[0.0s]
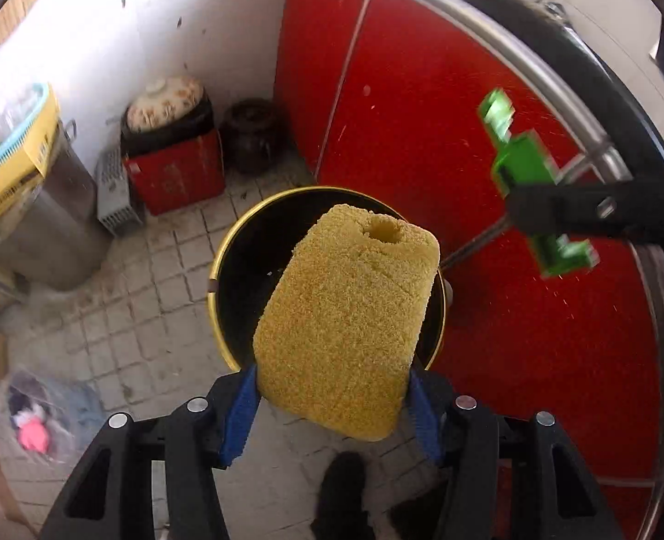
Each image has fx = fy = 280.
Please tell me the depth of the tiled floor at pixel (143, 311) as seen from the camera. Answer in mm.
approximately 681 mm
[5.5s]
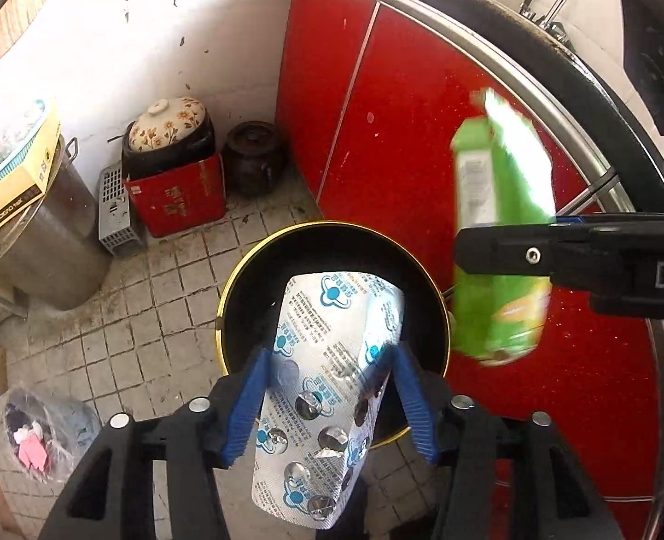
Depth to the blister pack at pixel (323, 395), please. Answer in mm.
approximately 103 mm
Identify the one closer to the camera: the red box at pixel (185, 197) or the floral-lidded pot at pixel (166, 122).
the floral-lidded pot
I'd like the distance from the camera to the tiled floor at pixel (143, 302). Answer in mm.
approximately 703 mm
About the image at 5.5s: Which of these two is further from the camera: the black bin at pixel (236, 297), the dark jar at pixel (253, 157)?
the dark jar
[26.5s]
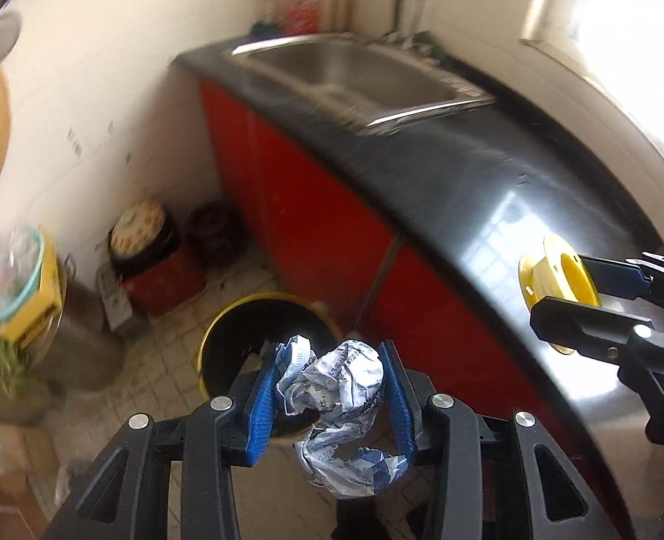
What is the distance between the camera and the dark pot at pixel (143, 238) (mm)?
approximately 742 mm
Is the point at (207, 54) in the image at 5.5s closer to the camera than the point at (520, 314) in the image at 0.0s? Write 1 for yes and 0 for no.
0
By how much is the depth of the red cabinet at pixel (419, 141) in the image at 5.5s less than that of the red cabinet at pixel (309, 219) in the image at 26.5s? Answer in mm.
185 mm
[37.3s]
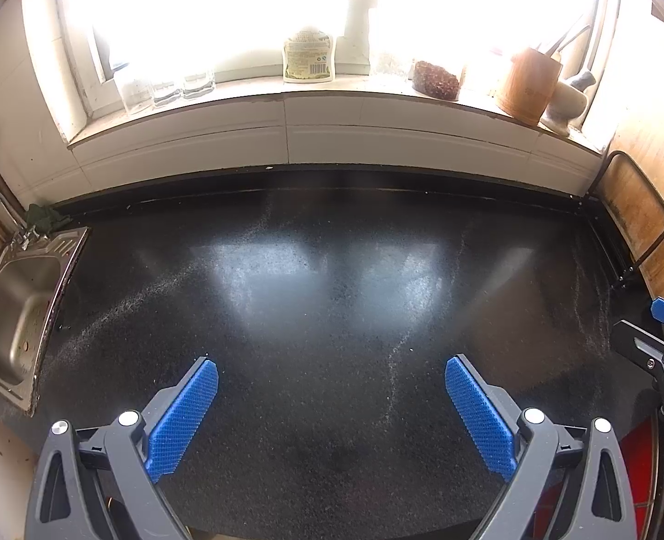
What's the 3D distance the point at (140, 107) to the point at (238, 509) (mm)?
approximately 594 mm
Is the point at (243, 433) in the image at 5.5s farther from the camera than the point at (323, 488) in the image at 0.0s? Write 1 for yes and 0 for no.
0
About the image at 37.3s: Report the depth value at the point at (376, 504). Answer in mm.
approximately 213 mm
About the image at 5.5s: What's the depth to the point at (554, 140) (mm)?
approximately 186 mm
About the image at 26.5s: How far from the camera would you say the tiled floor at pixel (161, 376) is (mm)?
approximately 843 mm
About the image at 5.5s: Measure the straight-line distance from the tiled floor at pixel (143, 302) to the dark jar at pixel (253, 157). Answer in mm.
approximately 539 mm
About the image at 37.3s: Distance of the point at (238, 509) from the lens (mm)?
approximately 203 mm
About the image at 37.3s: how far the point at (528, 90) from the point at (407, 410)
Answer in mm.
approximately 490 mm
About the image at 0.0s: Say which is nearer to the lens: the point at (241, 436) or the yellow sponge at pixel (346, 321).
the point at (241, 436)
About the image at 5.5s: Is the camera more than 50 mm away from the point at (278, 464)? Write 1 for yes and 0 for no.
1
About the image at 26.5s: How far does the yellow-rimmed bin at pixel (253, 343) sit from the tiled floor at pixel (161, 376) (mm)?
approximately 550 mm
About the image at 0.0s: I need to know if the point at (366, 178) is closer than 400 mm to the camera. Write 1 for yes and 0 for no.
0
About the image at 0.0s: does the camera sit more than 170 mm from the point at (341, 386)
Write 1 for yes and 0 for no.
0
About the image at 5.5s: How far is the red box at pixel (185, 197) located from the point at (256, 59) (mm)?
approximately 463 mm
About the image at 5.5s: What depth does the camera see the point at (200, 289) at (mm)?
approximately 762 mm
